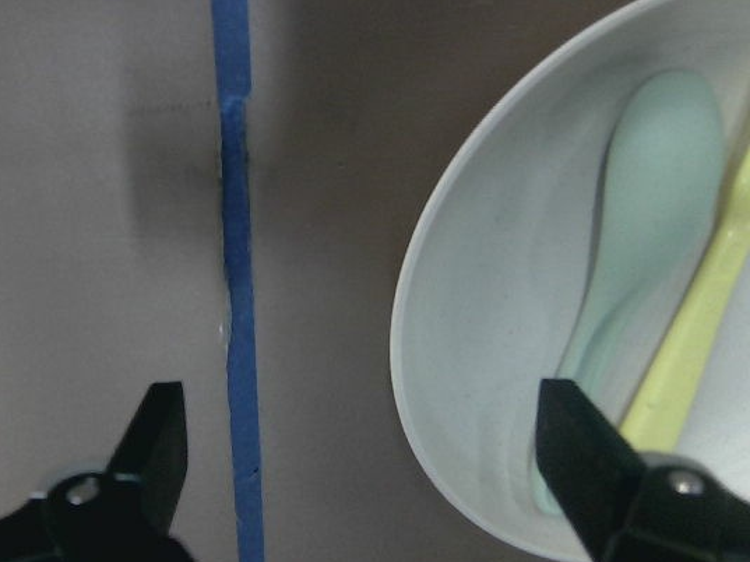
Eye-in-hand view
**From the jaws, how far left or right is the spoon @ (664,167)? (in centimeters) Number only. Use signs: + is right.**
9.3

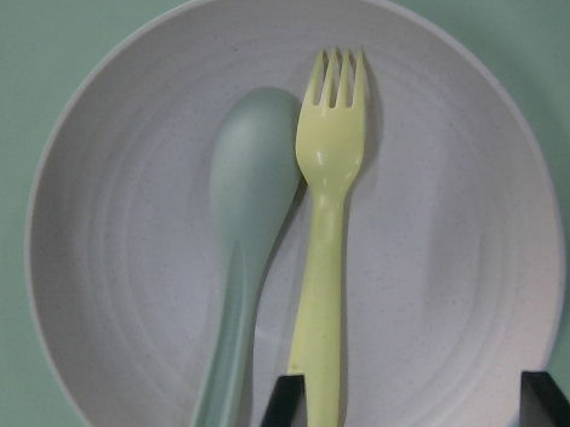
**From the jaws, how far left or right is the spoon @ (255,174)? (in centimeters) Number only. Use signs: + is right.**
-5.6

